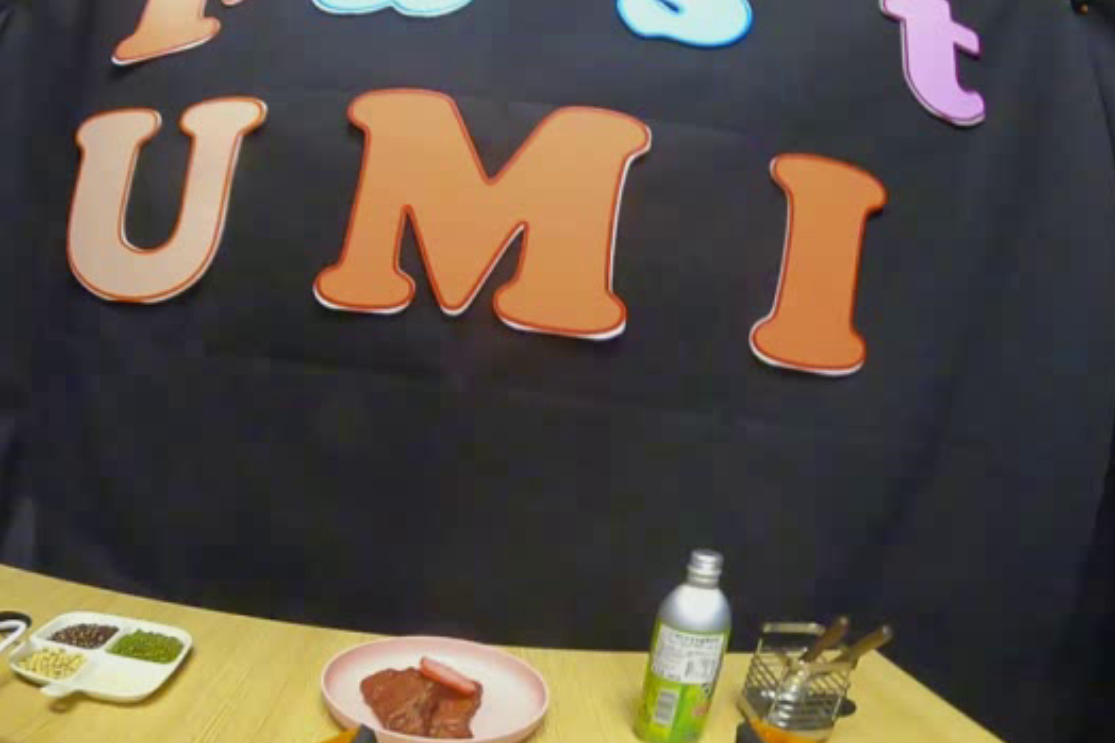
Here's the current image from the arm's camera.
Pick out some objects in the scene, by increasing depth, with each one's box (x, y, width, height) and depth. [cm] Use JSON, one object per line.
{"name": "white divided dish", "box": [9, 611, 185, 92], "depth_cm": 48.5}
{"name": "red meat slice", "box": [360, 666, 78, 68], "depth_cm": 53.9}
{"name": "orange letter", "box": [315, 89, 336, 252], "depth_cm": 76.0}
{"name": "orange letter", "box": [68, 98, 198, 204], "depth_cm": 78.7}
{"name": "orange letter", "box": [751, 153, 136, 224], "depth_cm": 80.6}

